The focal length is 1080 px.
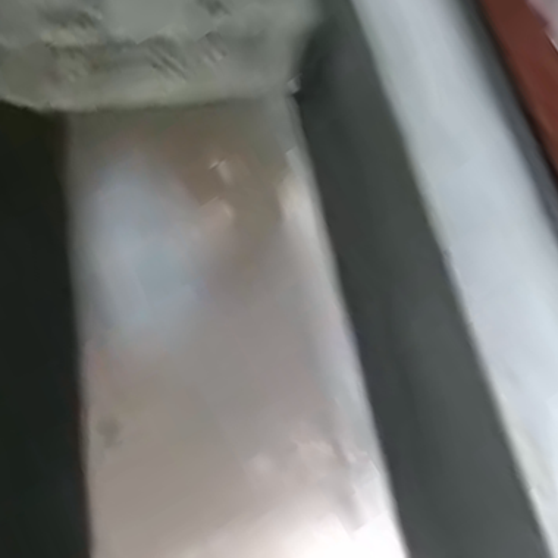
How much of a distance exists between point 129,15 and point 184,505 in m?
0.46

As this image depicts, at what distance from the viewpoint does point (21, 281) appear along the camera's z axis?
202.9 cm

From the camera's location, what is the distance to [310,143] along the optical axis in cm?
116.5

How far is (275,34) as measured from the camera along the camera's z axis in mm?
1098

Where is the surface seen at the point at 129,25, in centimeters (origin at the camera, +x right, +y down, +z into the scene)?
(-14.5, -24.6, 102.7)

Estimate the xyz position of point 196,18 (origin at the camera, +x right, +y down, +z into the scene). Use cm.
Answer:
(-8.2, -25.9, 105.3)

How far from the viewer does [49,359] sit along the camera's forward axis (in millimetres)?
2105

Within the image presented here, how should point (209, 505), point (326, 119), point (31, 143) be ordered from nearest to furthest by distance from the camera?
point (209, 505)
point (326, 119)
point (31, 143)

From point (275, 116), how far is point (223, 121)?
0.06 m

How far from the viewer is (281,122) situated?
117.7 centimetres

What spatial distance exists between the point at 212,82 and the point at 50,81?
19.0 cm

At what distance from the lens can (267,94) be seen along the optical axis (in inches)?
45.82

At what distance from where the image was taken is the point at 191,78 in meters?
1.15

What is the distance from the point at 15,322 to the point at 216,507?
126.4cm

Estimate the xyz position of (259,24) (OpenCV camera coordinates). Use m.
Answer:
(-0.020, -0.259, 1.082)

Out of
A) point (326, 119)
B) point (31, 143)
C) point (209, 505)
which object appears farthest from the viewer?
point (31, 143)

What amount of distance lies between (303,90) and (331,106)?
38 mm

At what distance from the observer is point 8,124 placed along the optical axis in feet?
6.27

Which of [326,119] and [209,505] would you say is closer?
[209,505]

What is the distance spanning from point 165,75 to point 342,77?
188mm

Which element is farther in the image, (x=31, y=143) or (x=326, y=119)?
(x=31, y=143)

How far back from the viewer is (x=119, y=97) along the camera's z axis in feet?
3.69
